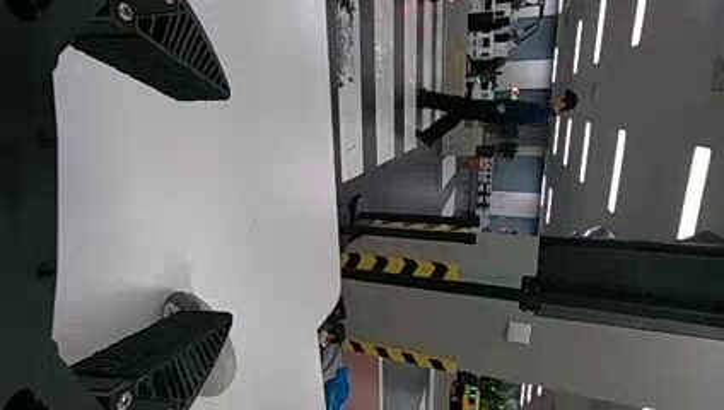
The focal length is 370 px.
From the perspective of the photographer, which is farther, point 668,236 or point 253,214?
point 668,236

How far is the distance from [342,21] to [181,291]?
2347 millimetres

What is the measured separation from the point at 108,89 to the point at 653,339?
251.6 centimetres

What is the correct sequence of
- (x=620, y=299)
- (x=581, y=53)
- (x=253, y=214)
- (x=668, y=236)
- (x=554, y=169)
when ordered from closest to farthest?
(x=253, y=214) < (x=620, y=299) < (x=668, y=236) < (x=581, y=53) < (x=554, y=169)

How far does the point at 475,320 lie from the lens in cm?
224.6

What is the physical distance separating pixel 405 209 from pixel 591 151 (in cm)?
501.7

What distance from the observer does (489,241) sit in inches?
106.91

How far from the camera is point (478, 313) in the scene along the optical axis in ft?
7.318

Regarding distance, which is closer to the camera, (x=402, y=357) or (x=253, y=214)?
(x=253, y=214)

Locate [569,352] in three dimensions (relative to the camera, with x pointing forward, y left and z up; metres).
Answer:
(2.097, -1.149, -0.852)

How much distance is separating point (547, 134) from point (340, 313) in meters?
12.541

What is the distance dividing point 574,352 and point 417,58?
3396 millimetres

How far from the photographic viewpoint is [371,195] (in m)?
3.097

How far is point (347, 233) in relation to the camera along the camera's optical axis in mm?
2448

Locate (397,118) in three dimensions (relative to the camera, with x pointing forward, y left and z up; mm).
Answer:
(3682, -289, 840)

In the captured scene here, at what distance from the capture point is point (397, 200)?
153.65 inches

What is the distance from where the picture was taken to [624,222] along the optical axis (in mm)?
5099

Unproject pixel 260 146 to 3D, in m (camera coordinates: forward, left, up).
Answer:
(0.419, 0.121, 0.065)

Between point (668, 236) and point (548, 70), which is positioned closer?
point (668, 236)

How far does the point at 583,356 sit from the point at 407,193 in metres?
2.513

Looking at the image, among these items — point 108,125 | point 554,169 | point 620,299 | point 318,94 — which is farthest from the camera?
point 554,169

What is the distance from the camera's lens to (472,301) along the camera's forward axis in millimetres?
2231

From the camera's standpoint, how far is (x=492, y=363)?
2257 mm
